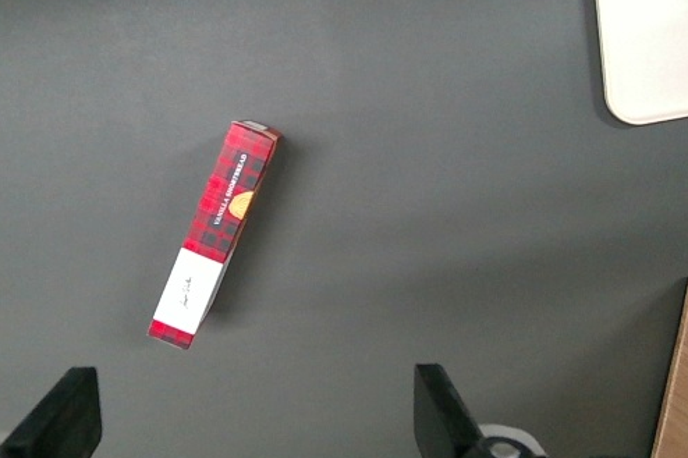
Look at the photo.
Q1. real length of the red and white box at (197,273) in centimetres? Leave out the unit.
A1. 21.7

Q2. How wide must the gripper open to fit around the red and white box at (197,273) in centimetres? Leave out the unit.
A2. 4.2

